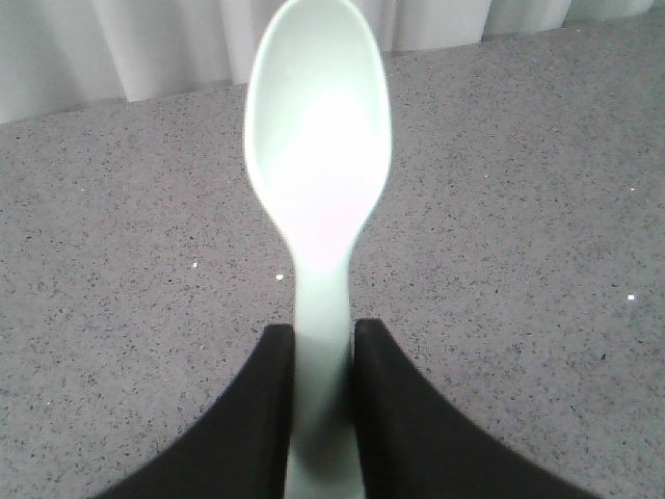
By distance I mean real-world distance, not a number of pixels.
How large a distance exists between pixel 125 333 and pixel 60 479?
0.354 feet

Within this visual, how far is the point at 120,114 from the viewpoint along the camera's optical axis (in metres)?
0.565

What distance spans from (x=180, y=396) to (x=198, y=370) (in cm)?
2.2

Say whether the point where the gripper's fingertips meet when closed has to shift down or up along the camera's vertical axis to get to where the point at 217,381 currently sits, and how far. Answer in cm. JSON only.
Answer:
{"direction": "down", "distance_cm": 8.5}

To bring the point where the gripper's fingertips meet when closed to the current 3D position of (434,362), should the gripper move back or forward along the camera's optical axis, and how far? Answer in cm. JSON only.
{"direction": "forward", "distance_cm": 27.8}

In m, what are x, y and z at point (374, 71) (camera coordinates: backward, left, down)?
(-0.114, -0.012, -0.035)

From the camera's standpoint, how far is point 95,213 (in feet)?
1.589

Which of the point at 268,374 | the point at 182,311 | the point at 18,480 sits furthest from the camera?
the point at 182,311

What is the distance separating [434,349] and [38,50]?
1.631 feet

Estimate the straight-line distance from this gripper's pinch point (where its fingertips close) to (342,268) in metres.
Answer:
0.022

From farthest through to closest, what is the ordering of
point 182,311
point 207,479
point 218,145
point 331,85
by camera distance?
point 218,145 > point 182,311 > point 331,85 > point 207,479

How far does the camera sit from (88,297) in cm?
43.2

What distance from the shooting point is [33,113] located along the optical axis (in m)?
0.570

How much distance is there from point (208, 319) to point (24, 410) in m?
0.143

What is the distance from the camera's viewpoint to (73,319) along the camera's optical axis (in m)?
0.420

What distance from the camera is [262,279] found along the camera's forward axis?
1.449ft

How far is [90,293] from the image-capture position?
434mm

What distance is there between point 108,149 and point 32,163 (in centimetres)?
7.4

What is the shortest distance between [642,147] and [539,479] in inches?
22.52

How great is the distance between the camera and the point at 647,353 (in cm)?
40.1

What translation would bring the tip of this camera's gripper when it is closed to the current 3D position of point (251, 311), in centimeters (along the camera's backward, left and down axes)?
(-30.3, 5.6, 3.8)

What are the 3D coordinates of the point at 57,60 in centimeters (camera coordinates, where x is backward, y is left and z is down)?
(-56.4, 28.5, -18.2)

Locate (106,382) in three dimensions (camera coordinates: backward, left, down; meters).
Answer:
(-0.390, 0.160, 0.116)

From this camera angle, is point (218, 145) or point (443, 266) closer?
point (443, 266)

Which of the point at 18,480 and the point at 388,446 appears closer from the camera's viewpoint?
the point at 388,446

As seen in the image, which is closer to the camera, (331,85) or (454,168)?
(331,85)

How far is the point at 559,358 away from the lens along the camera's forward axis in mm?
400
